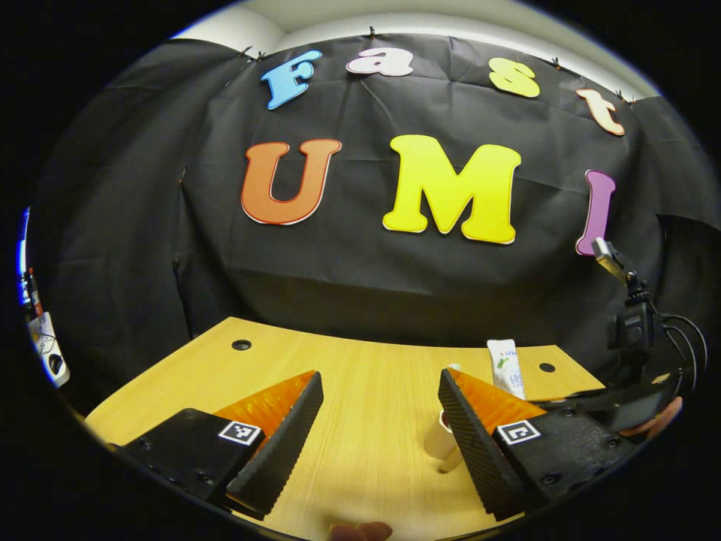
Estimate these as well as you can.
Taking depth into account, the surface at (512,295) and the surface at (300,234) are 23 in apart.
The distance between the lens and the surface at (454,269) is 22 in.
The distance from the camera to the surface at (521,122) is 17 in.
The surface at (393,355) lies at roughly 22 in from the camera.
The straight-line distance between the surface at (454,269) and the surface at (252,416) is 22 in.
